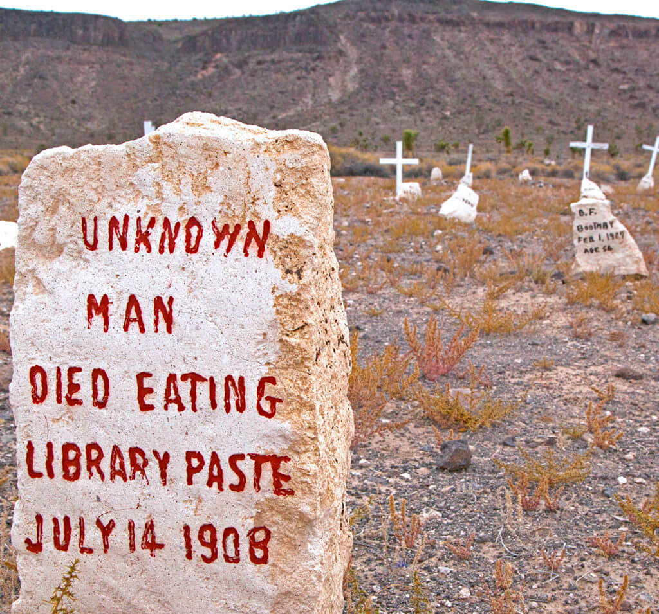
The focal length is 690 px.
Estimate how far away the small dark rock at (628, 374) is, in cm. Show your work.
Edge pixels: (615, 370), (643, 377)
Physical span: about 19.9 cm
Span in pixels = sqrt((643 - 615)^2 + (377 - 370)^2) = 29 px
Depth = focal length * physical span / span in pixels = 690 * 19.9 / 29 = 473.5 cm
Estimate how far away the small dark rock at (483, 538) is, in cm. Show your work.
Edge pixels: (474, 539), (495, 538)
Physical span: about 8.9 cm
Span in pixels = sqrt((495 - 474)^2 + (539 - 538)^2) = 21 px
Depth = focal length * physical span / span in pixels = 690 * 8.9 / 21 = 292.4 cm
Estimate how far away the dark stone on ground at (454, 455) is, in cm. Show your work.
Edge pixels: (438, 456), (471, 456)
Physical span: about 17.3 cm
Span in pixels = 471 - 438 = 33 px
Depth = focal length * physical span / span in pixels = 690 * 17.3 / 33 = 361.7 cm
